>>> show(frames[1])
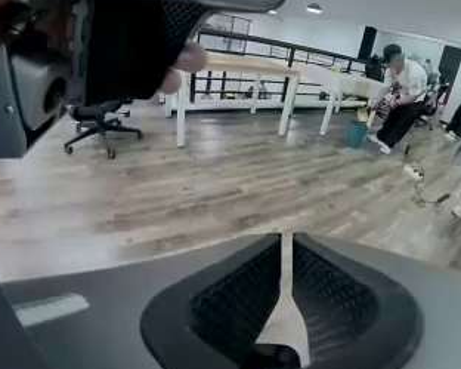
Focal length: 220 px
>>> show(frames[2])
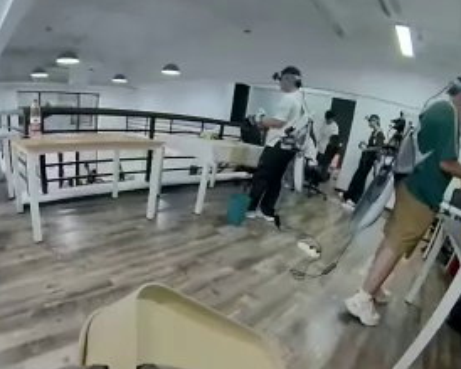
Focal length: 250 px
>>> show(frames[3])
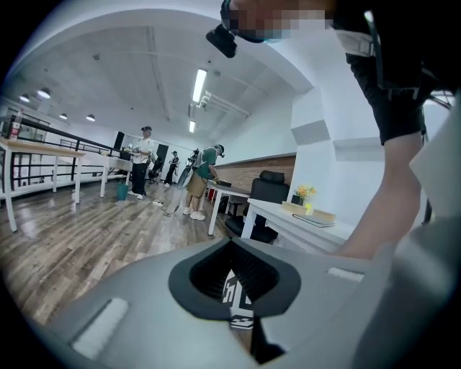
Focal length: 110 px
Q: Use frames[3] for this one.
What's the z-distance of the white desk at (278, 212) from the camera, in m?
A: 0.55 meters
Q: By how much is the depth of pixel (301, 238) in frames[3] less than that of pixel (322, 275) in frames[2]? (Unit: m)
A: 1.67 meters
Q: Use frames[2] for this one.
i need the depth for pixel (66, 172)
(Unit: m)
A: 2.48 meters
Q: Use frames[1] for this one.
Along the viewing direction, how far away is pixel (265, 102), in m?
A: 2.94 meters
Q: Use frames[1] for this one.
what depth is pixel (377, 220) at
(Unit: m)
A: 1.41 meters
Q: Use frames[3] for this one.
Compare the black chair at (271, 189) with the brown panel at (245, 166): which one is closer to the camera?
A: the black chair
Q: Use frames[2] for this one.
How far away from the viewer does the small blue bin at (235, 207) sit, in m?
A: 2.64 meters
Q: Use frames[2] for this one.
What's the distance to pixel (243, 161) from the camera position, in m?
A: 3.09 meters
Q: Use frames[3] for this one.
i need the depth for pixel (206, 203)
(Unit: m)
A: 3.41 meters
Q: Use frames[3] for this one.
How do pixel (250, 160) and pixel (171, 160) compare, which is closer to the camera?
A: pixel (250, 160)
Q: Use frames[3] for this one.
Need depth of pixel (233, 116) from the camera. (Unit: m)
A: 3.41 meters
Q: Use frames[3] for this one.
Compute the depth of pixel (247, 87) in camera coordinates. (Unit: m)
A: 2.06 meters
